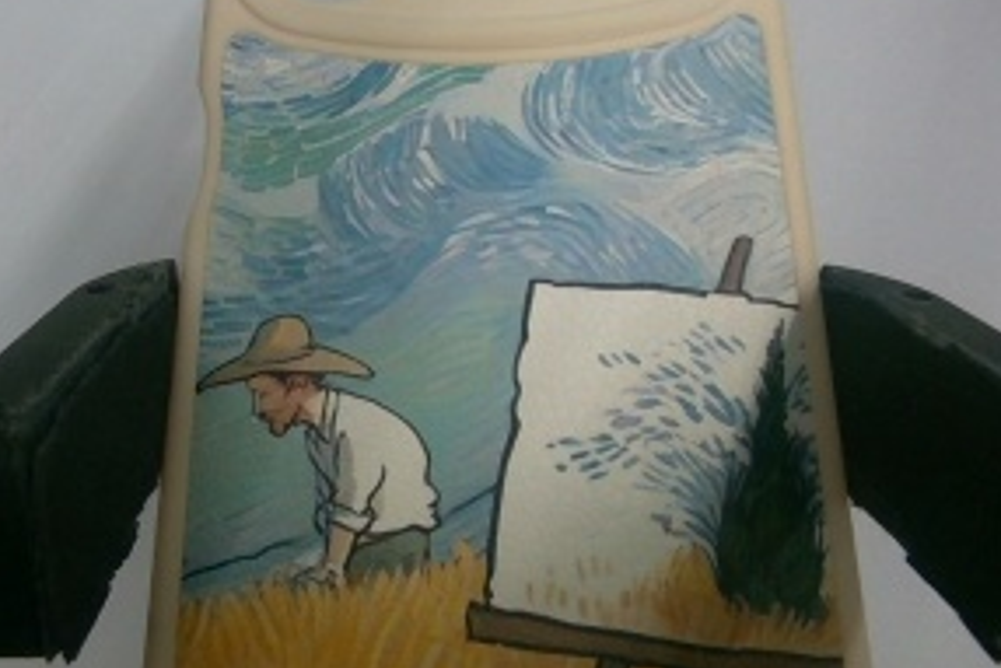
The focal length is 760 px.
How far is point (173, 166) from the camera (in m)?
0.21
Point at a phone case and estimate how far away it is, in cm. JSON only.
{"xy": [502, 466], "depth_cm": 7.5}
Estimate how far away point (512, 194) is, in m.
0.08
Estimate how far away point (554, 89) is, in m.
0.09
